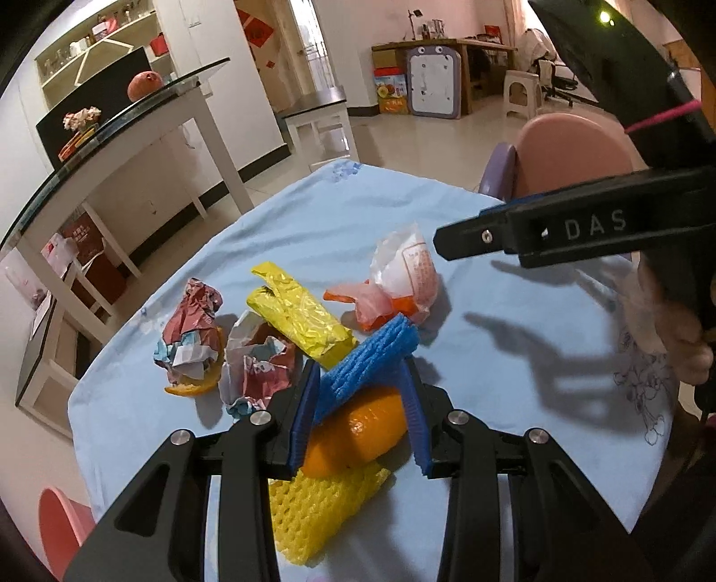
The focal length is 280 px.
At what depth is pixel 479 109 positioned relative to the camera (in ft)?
6.943

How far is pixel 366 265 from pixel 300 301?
70 millimetres

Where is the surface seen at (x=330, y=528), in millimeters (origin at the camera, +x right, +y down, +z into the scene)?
(-13, 109, 94)

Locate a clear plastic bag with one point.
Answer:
(403, 278)

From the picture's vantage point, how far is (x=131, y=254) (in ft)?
4.431

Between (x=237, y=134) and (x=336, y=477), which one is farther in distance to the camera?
(x=237, y=134)

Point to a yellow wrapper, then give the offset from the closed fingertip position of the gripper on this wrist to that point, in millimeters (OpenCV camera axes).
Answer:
(300, 314), offset (-34, -23, 30)

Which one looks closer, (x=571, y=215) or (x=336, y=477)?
(x=571, y=215)

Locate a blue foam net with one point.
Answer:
(367, 358)

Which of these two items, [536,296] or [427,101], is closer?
[536,296]

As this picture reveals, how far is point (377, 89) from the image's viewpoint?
7.097ft

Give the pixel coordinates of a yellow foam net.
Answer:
(313, 506)

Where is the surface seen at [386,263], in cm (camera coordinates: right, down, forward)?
(1.6, -1.8, 15.6)

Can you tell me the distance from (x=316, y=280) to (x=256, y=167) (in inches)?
78.83

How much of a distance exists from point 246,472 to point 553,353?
0.164 meters

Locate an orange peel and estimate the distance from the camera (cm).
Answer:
(354, 434), 11.1 cm

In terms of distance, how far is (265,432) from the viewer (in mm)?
70

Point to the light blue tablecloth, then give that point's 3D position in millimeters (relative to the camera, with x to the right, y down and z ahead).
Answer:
(313,211), at (-48, -89, 282)

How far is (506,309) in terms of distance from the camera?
0.160m

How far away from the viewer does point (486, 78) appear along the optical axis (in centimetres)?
240.4

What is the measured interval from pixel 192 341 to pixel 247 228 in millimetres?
159

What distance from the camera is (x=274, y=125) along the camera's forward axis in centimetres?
176.2

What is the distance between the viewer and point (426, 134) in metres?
1.773
